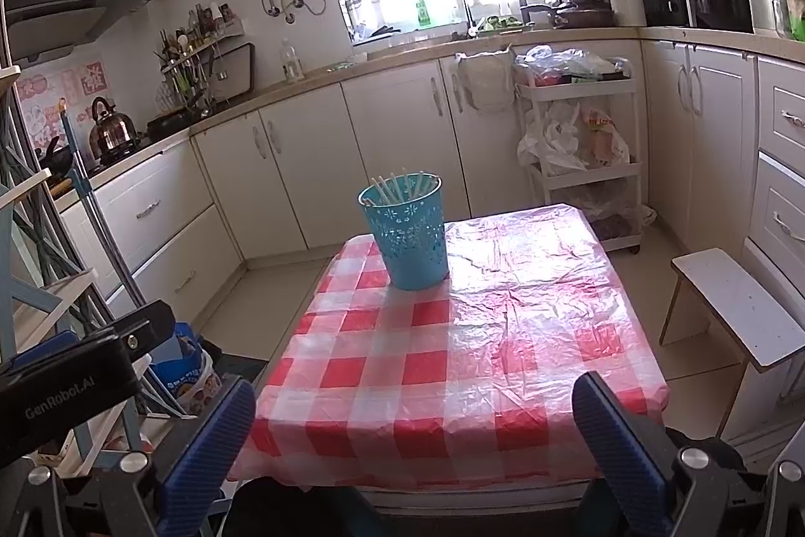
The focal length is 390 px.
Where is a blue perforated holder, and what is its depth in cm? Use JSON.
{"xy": [409, 238], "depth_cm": 58.6}
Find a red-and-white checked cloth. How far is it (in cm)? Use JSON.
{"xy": [463, 354], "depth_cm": 49.2}
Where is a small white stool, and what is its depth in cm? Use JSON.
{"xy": [743, 309], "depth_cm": 59.0}
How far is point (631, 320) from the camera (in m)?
0.453
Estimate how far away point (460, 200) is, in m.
1.523
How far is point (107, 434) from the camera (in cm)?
38.4
